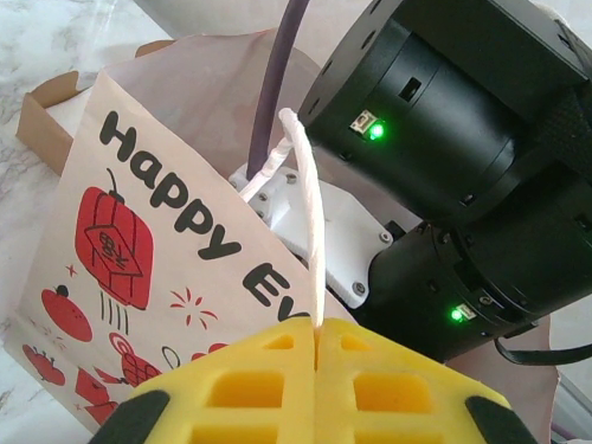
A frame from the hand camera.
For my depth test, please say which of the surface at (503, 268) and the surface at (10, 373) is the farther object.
the surface at (10, 373)
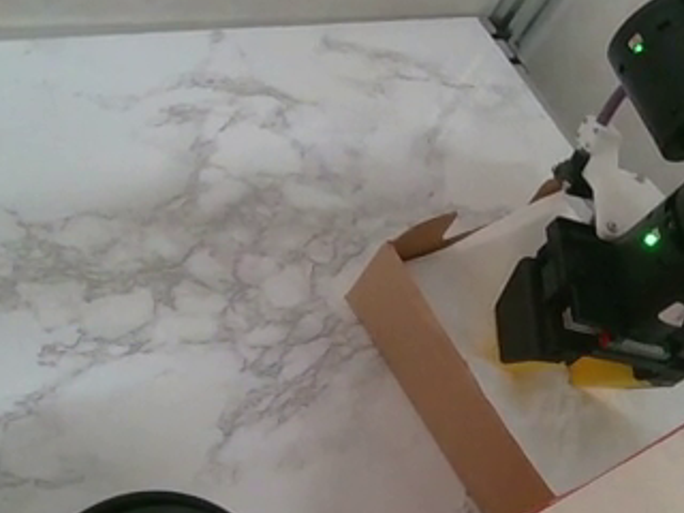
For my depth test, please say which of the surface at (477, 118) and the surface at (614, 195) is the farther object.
the surface at (477, 118)
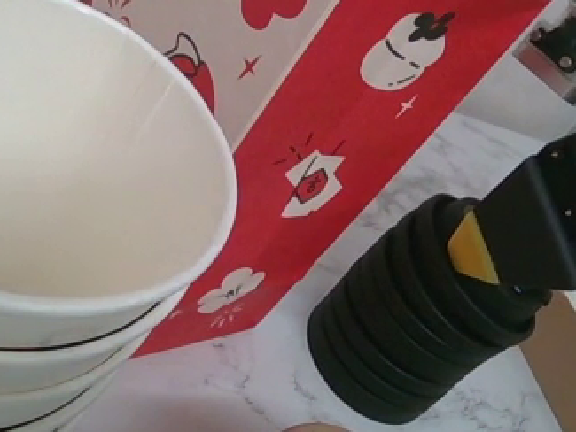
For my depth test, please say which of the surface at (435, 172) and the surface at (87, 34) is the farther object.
the surface at (435, 172)
